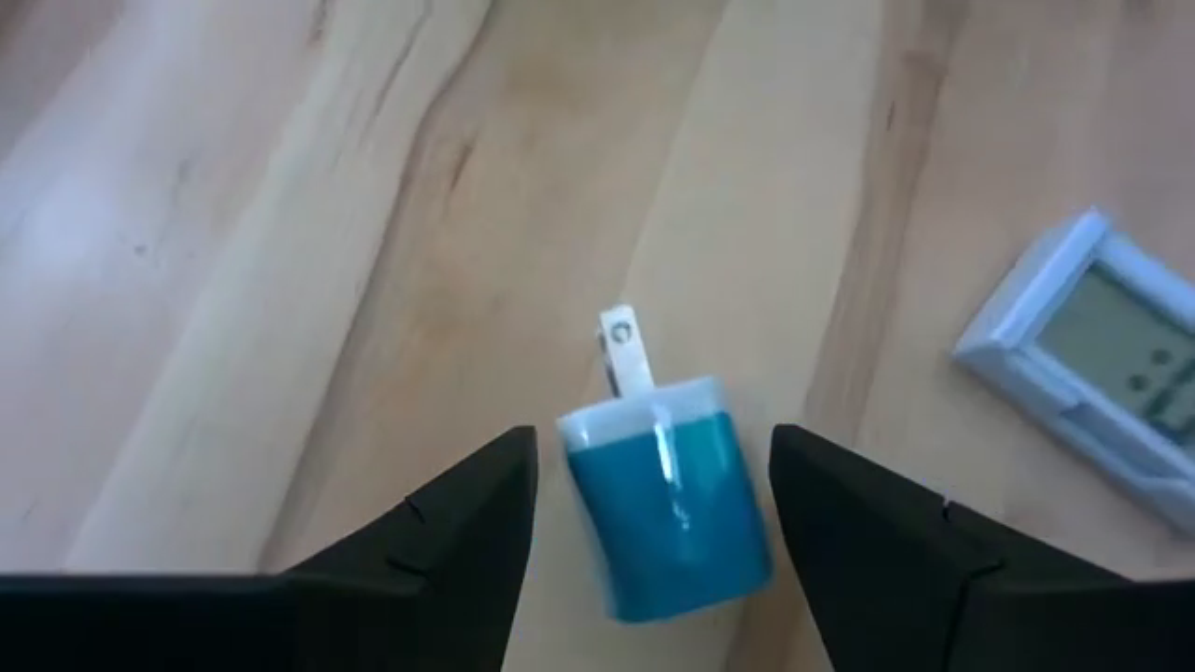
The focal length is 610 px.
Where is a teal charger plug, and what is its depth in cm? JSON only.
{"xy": [667, 503], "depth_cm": 9.3}
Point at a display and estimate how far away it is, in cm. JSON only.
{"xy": [1095, 364], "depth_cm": 11.0}
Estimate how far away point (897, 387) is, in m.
0.12
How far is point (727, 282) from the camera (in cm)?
12.8
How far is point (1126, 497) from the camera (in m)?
0.12
